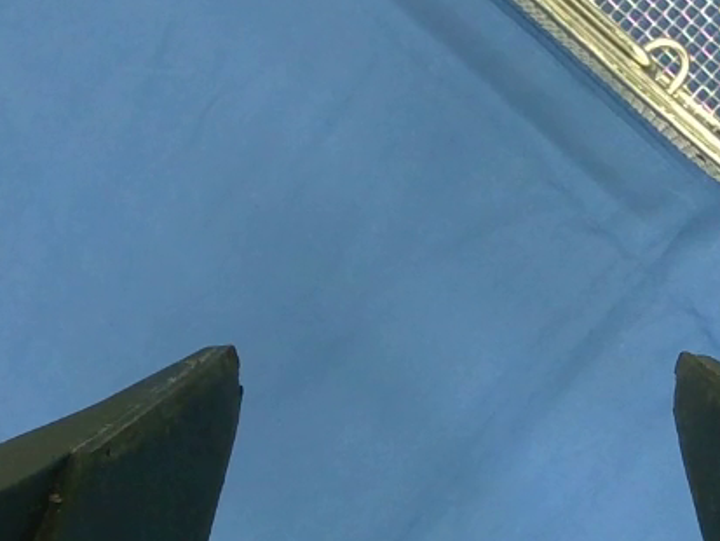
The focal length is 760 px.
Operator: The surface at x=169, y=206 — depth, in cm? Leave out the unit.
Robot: 34.1
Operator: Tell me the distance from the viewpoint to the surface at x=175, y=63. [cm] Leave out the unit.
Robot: 33.6
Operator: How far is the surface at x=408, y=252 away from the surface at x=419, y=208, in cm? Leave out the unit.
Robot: 1.9
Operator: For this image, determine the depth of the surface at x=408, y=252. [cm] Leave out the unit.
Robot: 31.7
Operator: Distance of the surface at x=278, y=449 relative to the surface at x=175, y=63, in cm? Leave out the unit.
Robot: 17.2
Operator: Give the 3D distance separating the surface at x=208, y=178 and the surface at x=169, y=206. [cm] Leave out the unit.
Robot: 2.1
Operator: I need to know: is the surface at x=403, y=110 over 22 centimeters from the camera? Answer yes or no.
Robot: yes
